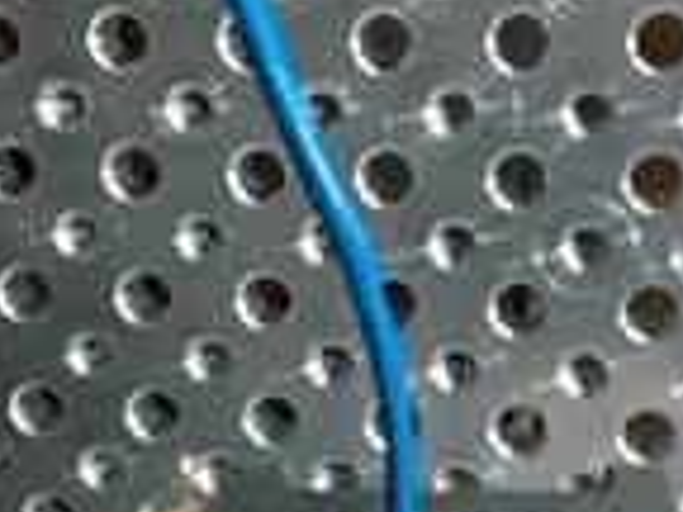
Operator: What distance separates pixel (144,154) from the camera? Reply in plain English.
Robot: The camera sees pixel (144,154) at a depth of 22.9 cm.
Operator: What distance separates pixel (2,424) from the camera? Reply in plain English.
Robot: The camera sees pixel (2,424) at a depth of 24.2 cm.
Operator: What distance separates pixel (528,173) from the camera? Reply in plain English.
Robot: The camera sees pixel (528,173) at a depth of 21.5 cm.
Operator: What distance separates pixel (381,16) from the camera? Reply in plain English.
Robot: The camera sees pixel (381,16) at a depth of 21.1 cm.
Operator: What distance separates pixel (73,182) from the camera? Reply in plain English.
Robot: The camera sees pixel (73,182) at a depth of 22.7 cm.
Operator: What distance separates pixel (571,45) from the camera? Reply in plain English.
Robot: The camera sees pixel (571,45) at a depth of 20.5 cm.
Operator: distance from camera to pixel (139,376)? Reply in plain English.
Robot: Along the camera's viewing axis, pixel (139,376) is 23.4 cm out.
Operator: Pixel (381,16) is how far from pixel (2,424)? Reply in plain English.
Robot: In the real scene, pixel (2,424) and pixel (381,16) are separated by 9.4 cm, point to point.
